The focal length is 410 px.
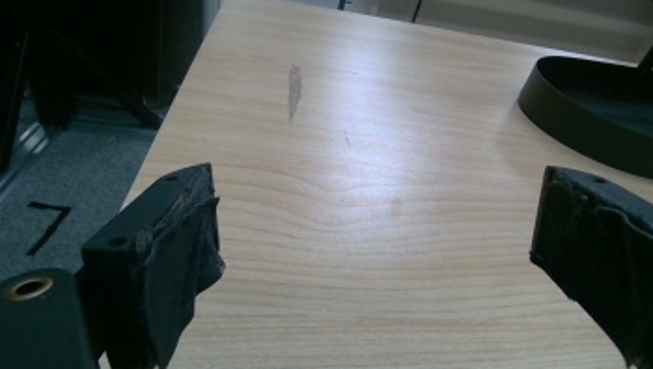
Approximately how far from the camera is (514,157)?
0.887 ft

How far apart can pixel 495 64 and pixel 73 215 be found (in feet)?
2.92

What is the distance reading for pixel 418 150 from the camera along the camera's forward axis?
0.838 ft

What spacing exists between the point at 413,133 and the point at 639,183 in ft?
0.53

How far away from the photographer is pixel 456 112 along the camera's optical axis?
1.024 ft

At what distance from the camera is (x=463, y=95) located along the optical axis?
0.34 metres

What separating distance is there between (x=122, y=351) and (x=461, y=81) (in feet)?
1.19

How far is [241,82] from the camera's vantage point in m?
0.29

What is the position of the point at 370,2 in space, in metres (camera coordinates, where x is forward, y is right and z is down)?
(1.246, 0.137, -0.565)

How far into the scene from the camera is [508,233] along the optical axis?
0.671 feet

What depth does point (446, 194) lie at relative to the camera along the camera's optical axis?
222 millimetres

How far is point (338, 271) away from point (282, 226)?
0.03 meters

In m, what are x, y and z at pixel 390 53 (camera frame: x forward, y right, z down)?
(0.398, 0.064, -0.130)

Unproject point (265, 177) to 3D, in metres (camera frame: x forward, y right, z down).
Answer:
(0.207, -0.031, -0.003)

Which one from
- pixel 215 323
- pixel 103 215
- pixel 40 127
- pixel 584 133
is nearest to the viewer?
pixel 215 323

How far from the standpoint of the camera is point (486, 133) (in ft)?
0.96

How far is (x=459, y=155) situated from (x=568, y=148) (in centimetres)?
10.0

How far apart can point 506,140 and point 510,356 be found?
0.18 metres

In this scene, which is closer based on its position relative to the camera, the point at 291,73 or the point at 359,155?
the point at 359,155

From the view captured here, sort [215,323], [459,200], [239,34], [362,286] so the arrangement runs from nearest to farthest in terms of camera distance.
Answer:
[215,323], [362,286], [459,200], [239,34]

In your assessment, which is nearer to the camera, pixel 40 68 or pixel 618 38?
pixel 40 68

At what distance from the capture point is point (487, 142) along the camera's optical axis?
11.10 inches

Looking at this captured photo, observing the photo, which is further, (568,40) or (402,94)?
(568,40)
